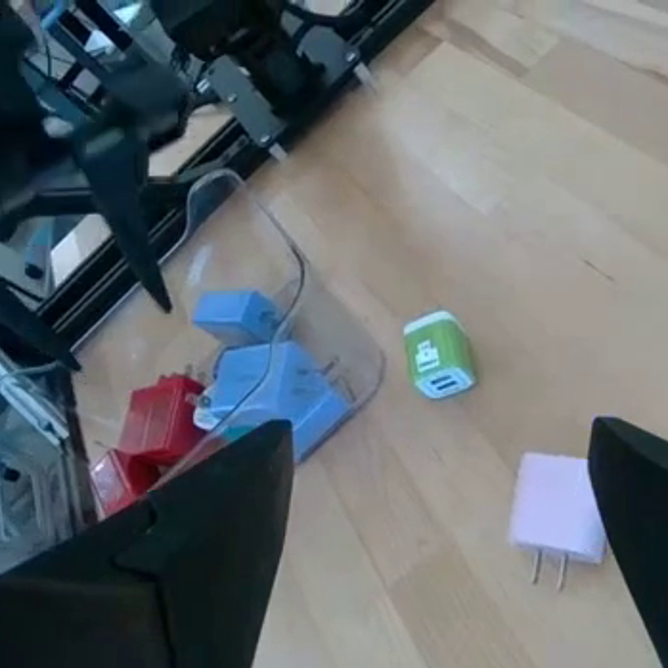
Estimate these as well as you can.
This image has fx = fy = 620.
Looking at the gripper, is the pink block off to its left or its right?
right
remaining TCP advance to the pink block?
about 14.6 centimeters
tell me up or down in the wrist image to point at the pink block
down
